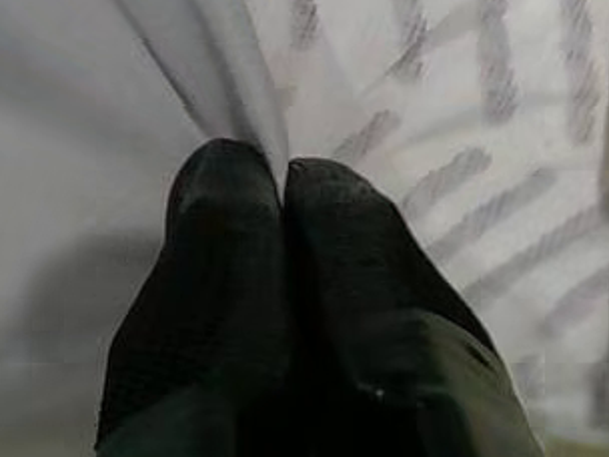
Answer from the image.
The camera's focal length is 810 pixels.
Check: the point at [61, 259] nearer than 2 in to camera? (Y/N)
N
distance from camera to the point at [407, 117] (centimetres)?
11.9 cm.
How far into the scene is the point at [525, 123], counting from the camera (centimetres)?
The camera is 12.4 cm from the point at [525, 123].
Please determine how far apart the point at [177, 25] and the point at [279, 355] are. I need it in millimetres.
My estimate is 53 mm.
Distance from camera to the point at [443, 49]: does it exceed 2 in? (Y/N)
Y
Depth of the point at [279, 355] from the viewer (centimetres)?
It's 6.6 cm away.
